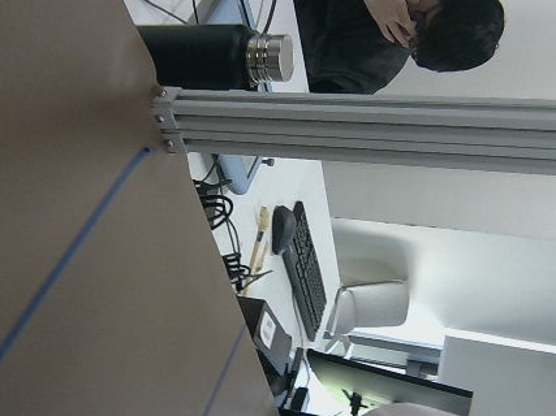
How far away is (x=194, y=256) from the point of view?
745 mm

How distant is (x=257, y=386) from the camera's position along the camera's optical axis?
100.9 cm

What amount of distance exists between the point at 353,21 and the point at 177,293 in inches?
41.08

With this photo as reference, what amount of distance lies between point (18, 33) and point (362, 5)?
1194 millimetres

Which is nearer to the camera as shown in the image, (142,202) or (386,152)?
(386,152)

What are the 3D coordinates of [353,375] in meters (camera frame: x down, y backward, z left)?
(0.325, -1.160, -0.147)

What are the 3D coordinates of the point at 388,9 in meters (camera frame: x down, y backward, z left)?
(-0.481, -1.492, -0.269)

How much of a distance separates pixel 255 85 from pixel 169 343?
0.32 m

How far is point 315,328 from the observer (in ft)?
5.37

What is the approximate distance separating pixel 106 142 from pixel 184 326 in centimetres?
27.6

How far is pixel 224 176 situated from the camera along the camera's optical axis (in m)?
1.00

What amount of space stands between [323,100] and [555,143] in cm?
20.2

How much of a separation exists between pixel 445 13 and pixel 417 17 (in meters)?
0.08

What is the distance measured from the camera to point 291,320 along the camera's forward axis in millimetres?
1486

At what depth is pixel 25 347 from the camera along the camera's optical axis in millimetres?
484

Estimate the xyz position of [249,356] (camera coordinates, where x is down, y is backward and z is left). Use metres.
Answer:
(0.239, -0.960, 0.046)

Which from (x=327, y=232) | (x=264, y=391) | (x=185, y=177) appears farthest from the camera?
(x=327, y=232)

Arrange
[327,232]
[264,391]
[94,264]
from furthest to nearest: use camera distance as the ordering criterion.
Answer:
1. [327,232]
2. [264,391]
3. [94,264]

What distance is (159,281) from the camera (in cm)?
67.3

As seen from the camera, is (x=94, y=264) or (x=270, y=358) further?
(x=270, y=358)

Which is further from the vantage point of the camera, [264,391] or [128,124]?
[264,391]

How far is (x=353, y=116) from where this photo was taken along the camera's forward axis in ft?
1.79

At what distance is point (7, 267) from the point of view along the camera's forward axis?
0.46m
